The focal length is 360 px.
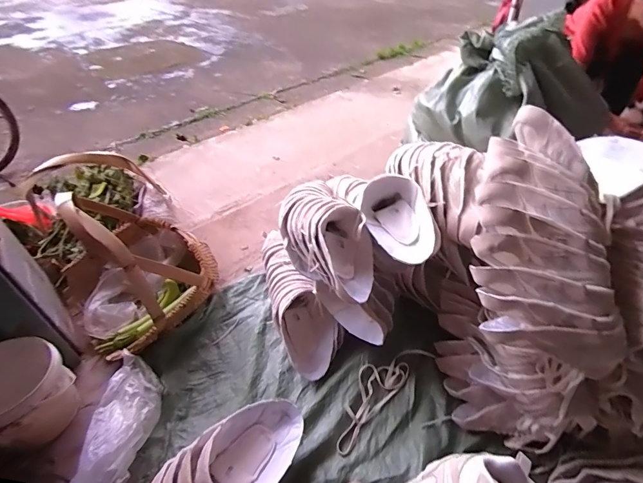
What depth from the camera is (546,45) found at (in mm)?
1151

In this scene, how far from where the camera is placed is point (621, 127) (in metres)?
1.36

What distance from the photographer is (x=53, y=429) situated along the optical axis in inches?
33.66

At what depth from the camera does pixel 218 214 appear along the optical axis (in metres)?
1.57

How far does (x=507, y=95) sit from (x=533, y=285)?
0.81 meters

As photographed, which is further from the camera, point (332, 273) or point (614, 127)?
point (614, 127)

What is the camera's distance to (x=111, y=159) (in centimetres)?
119.6

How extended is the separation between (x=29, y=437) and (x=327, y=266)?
2.443 ft

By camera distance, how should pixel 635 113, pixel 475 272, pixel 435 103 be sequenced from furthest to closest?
pixel 635 113 > pixel 435 103 > pixel 475 272

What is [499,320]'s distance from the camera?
0.70 m

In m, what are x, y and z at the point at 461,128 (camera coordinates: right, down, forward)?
(0.495, -0.397, 1.265)

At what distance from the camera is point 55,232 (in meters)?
1.21

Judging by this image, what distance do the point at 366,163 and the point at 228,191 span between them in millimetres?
719

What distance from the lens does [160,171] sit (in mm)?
1967

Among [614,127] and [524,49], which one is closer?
[524,49]

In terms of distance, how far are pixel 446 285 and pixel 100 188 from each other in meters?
1.23

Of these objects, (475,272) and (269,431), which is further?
(269,431)

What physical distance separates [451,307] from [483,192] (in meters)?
0.39

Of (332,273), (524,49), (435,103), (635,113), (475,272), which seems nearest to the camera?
(475,272)

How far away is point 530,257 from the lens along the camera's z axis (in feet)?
1.98

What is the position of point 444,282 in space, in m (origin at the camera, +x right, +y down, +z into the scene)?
(0.337, 0.112, 0.984)

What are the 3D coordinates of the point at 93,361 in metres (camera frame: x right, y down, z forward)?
(-0.616, 0.326, 1.011)

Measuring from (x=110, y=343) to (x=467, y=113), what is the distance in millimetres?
1303
